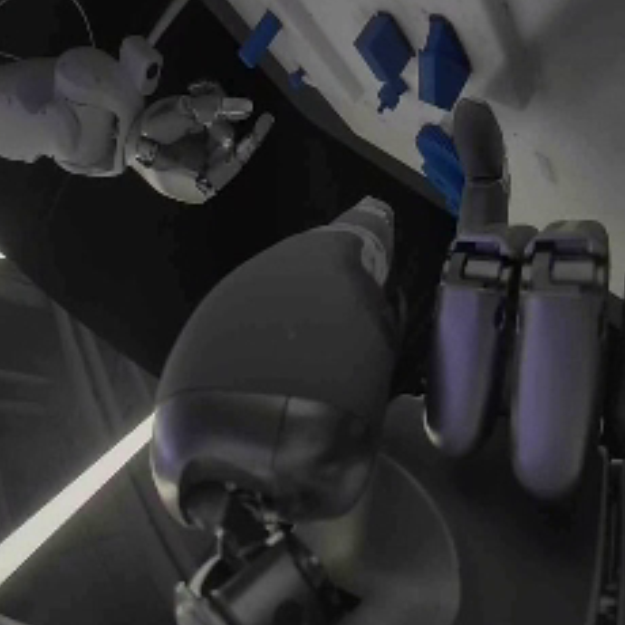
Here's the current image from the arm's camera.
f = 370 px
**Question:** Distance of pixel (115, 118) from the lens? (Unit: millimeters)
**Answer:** Roughly 352 mm.

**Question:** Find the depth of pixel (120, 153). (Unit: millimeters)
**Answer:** Roughly 376 mm.

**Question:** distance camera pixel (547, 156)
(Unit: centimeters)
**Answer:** Roughly 14.0 cm.

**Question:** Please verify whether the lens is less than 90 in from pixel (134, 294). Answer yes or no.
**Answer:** Yes.

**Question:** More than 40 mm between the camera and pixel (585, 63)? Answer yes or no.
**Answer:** Yes.

